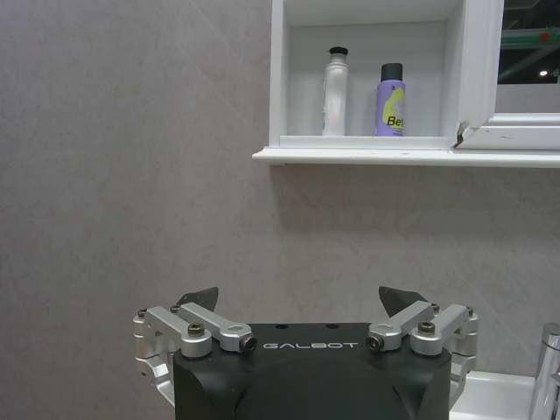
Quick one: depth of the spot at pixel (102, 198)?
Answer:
Around 69.3 cm
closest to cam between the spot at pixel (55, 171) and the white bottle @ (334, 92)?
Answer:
The white bottle @ (334, 92)
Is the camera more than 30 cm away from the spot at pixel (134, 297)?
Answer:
Yes
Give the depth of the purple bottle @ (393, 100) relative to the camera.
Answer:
Around 54.1 cm
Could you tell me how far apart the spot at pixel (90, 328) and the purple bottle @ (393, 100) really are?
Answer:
Around 75.0 cm
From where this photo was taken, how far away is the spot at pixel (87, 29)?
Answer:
Around 66.4 cm
